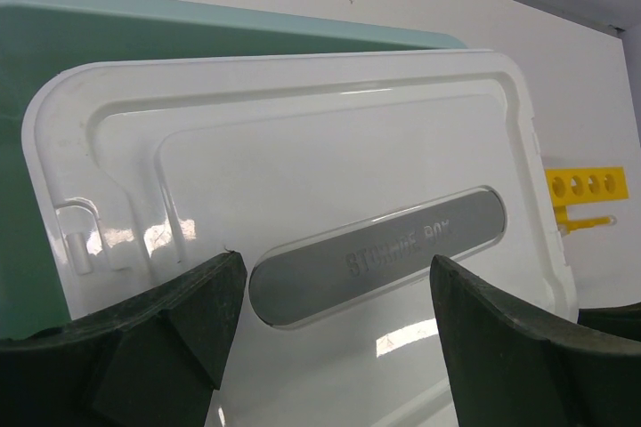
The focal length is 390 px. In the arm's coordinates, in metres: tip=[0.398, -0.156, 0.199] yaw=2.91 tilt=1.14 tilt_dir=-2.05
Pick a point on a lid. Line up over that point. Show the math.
Lid: pixel (341, 165)
Spot straight below the gripper: (302, 265)
Offset right in the image ≈ 0.019 m
Offset up in the image ≈ 0.052 m
Image right, in the arm's axes = (cos(yaw), sin(yaw)) = (cos(2.91), sin(2.91)) = (-0.973, 0.230)
Image up, in the arm's axes = (-sin(yaw), cos(yaw)) = (-0.230, -0.973)
Move = offset right · image right + offset up · image up = 0.019 · (-0.973, 0.230) + 0.052 · (-0.230, -0.973) = (-0.030, -0.046) m
Goal = tip + move = (0.398, -0.156) + (-0.030, -0.046) = (0.368, -0.202) m
Distance to move = √((-0.030)² + (-0.046)²) = 0.055 m
Lined up to begin with (within 0.02 m)? 0.055 ≥ 0.02, so no
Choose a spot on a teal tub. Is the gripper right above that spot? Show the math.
Teal tub: pixel (32, 39)
Spot straight below the gripper: (302, 265)
Offset right in the image ≈ -0.117 m
Offset up in the image ≈ 0.092 m
Image right, in the arm's axes = (cos(yaw), sin(yaw)) = (cos(2.91), sin(2.91)) = (-0.973, 0.230)
Image up, in the arm's axes = (-sin(yaw), cos(yaw)) = (-0.230, -0.973)
Move = offset right · image right + offset up · image up = -0.117 · (-0.973, 0.230) + 0.092 · (-0.230, -0.973) = (0.093, -0.116) m
Goal = tip + move = (0.398, -0.156) + (0.093, -0.116) = (0.491, -0.272) m
Distance to move = √(0.093² + (-0.116)²) = 0.149 m
Lined up (within 0.02 m)? 0.149 ≥ 0.02, so no
